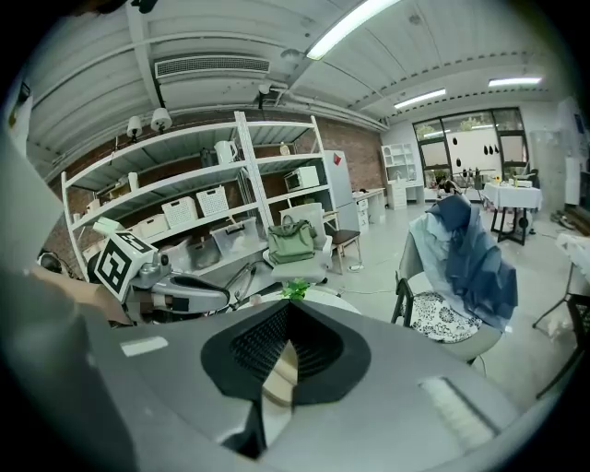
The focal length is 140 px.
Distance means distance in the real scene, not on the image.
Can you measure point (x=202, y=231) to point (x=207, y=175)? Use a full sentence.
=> The Euclidean distance from point (x=202, y=231) to point (x=207, y=175) measures 2.4 ft.
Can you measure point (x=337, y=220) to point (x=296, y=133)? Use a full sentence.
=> The Euclidean distance from point (x=337, y=220) to point (x=296, y=133) measures 4.4 ft.
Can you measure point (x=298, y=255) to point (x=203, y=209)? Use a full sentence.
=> The Euclidean distance from point (x=298, y=255) to point (x=203, y=209) measures 3.0 ft.
